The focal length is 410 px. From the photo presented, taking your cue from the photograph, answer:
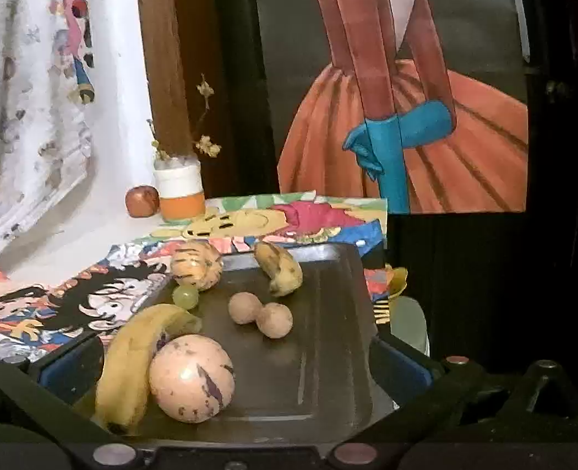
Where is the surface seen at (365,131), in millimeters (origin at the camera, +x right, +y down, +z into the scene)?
(171, -227, 884)

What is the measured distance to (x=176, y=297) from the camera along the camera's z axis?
0.371m

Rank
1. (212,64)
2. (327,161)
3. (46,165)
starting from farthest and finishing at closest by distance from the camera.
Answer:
(327,161)
(212,64)
(46,165)

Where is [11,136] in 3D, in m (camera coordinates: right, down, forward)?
(-0.395, -0.144, 0.484)

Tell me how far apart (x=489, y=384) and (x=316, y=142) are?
875mm

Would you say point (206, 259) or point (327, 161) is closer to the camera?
point (206, 259)

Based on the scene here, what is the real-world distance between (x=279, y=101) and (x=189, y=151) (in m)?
0.267

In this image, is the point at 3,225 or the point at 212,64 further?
the point at 212,64

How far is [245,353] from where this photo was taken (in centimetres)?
29.6

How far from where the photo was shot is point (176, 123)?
0.747 m

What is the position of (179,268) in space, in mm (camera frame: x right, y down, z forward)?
(-107, 33, 396)

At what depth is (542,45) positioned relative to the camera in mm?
723

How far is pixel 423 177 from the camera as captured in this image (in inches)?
34.90

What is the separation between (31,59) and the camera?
0.497 meters

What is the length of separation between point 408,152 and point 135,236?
596 millimetres

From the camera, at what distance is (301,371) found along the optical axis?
10.51 inches

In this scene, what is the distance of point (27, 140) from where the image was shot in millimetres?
506

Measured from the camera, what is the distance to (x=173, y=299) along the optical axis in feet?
1.218

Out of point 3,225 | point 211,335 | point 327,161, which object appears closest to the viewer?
point 211,335

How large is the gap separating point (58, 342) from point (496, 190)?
0.890 meters

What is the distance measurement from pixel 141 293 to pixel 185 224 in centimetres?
26.9

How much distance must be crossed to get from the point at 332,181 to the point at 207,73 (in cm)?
36.6

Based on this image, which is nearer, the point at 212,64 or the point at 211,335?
the point at 211,335
